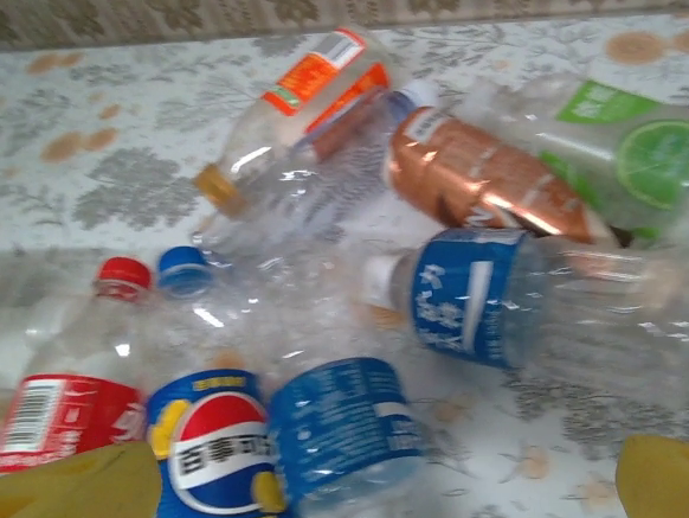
Prompt: Which sideways move, left or right, gets the gripper away from the red-capped bottle located at (71, 379)?
Response: Right

Prompt: Would a 0.03 meters advance of the gripper leave its fingertips short of the spot where they're even with the blue-labelled bottle located at (343, 437)? Yes or no?
Response: Yes

Prompt: Keeping the Pepsi-labelled bottle located at (220, 468) where it is, which way must the red-capped bottle located at (71, 379) be moved to reach it, right or left?
Response: Right

